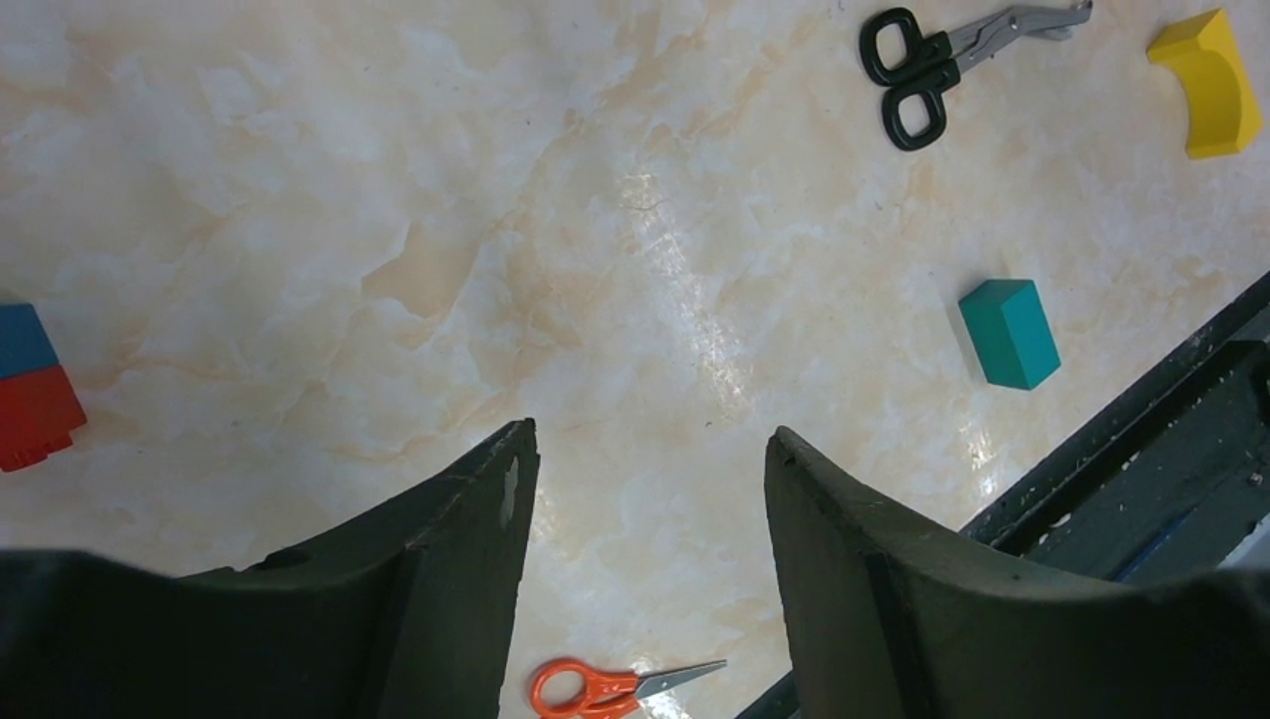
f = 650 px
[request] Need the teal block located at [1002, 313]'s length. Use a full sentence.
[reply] Measured end to end, the teal block located at [1002, 313] is approximately 57 mm.
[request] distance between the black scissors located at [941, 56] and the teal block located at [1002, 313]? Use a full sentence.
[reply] The vector from the black scissors located at [941, 56] to the teal block located at [1002, 313] has a length of 124 mm.
